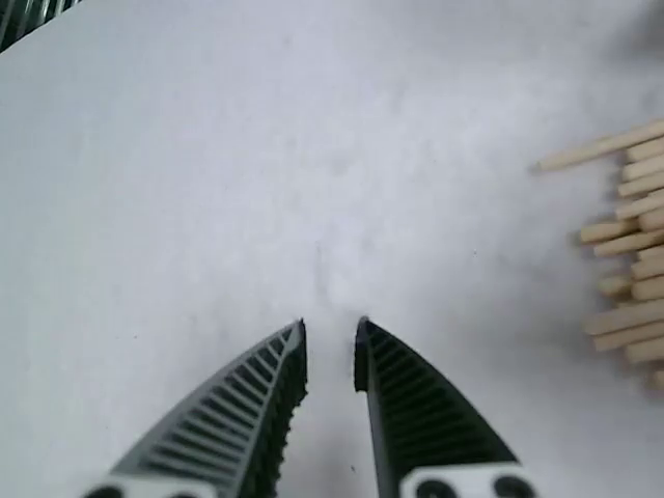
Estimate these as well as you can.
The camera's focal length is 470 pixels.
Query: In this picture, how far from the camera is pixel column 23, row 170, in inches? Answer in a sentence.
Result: The z-distance from the camera to pixel column 23, row 170 is 12.1 inches.
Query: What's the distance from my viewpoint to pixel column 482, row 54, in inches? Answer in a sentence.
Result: The depth of pixel column 482, row 54 is 7.4 inches.
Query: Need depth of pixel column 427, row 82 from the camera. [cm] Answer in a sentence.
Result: Pixel column 427, row 82 is at a depth of 19.5 centimetres.
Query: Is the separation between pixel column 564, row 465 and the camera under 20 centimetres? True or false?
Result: true
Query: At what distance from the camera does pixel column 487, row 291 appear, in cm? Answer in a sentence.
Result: From the viewpoint of this photo, pixel column 487, row 291 is 15.2 centimetres away.
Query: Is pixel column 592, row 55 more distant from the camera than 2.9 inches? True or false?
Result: true
